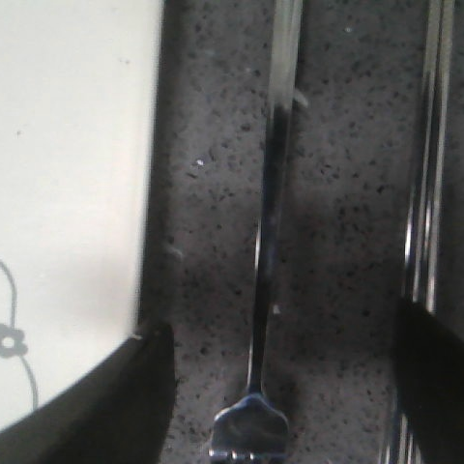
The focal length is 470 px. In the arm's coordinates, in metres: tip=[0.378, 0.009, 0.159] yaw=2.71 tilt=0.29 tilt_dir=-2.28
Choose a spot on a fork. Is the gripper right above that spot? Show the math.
Fork: pixel (268, 243)
Going straight down, the gripper lands at: (279, 307)
Gap right in the picture ≈ -0.003 m
Gap up in the picture ≈ 0.022 m
Picture right, in the arm's axes = (cos(yaw), sin(yaw)) = (cos(2.71), sin(2.71)) = (-0.908, 0.418)
Picture up, in the arm's axes = (-sin(yaw), cos(yaw)) = (-0.418, -0.908)
Move = gap right × picture right + gap up × picture up = -0.003 × (-0.908, 0.418) + 0.022 × (-0.418, -0.908) = (-0.006, -0.021) m
New position = tip + move = (0.378, 0.009) + (-0.006, -0.021) = (0.372, -0.012) m
Length of the move = √((-0.006)² + (-0.021)²) = 0.022 m
Lined up (within 0.02 m)? 0.022 ≥ 0.02, so no
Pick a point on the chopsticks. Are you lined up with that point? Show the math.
Chopsticks: pixel (428, 174)
Going straight down, the gripper lands at: (279, 307)
Gap right in the picture ≈ 0.050 m
Gap up in the picture ≈ 0.043 m
Picture right, in the arm's axes = (cos(yaw), sin(yaw)) = (cos(2.71), sin(2.71)) = (-0.908, 0.418)
Picture up, in the arm's axes = (-sin(yaw), cos(yaw)) = (-0.418, -0.908)
Move = gap right × picture right + gap up × picture up = 0.050 × (-0.908, 0.418) + 0.043 × (-0.418, -0.908) = (-0.063, -0.018) m
New position = tip + move = (0.378, 0.009) + (-0.063, -0.018) = (0.315, -0.009) m
Length of the move = √((-0.063)² + (-0.018)²) = 0.066 m
Lined up (within 0.02 m)? 0.066 ≥ 0.02, so no
